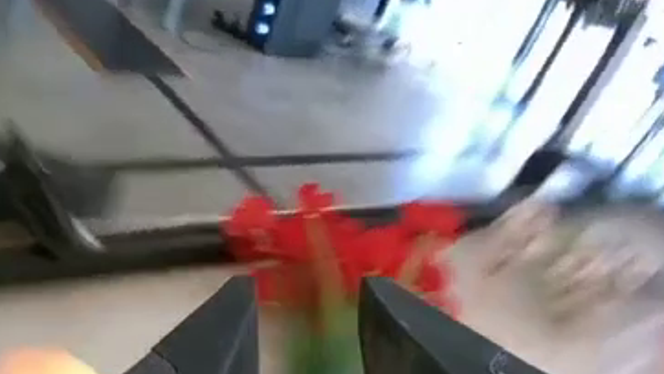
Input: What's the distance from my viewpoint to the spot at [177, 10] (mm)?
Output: 3390
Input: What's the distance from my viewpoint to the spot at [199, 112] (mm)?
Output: 2611
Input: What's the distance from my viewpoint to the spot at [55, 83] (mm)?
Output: 2356
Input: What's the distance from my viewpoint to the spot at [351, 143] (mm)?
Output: 2974
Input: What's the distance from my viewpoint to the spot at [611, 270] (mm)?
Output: 466
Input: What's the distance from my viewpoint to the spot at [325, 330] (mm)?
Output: 305
